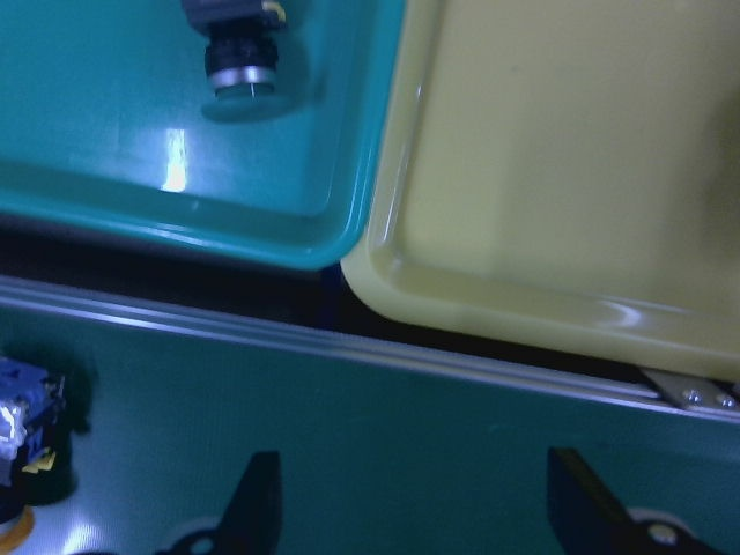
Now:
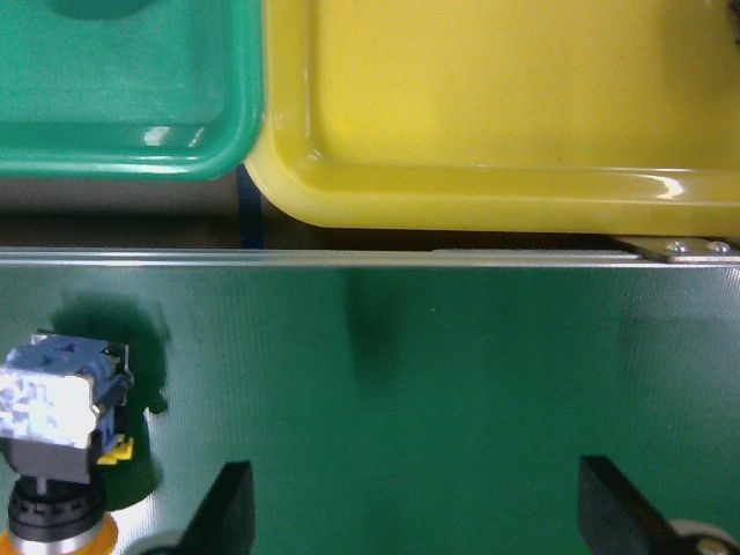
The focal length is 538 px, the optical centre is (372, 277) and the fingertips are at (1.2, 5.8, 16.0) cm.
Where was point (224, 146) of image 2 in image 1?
[329, 245]
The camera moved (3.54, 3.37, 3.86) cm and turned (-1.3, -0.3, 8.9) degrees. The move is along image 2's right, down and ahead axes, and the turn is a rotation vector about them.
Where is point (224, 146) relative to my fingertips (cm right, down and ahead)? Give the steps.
Match in image 1: (329, 245)
Lens distortion: small
Corrected for the turn = (329, 245) rotated by (1.3, 0.3, -8.9) degrees = (326, 240)
Disparity in x = 326 - 224 = 102 px
Pixels from centre = 326 - 372 = -46 px
Depth = (focal length × move right - pixels from centre × move ahead) / disparity = (538 × 3.54 - (-46) × 3.86) / 102 = (1904.52 - (-177.56)) / 102 = 2082.08 / 102 = 20.4 cm
Right of the camera = (x - centre x) × depth / focal length = (224 - 372) × 20.4 / 538 = -5.6 cm
Down from the camera = (y - centre y) × depth / focal length = (146 - 277) × 20.4 / 538 = -5.0 cm
From the fingertips = (right, down, depth) - fingertips = (-5.6, -5.0, 20.4) - (1.2, 5.8, 16.0) = (-6.8, -10.8, 4.4) cm
Between the fingers? no
